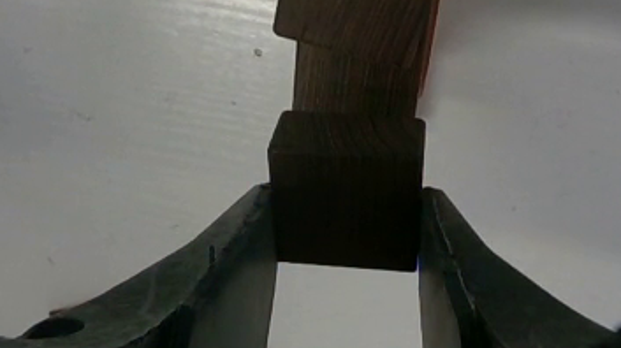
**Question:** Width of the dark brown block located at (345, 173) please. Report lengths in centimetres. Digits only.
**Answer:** 2.9

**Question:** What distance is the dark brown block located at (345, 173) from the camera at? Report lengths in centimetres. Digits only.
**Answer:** 13.4

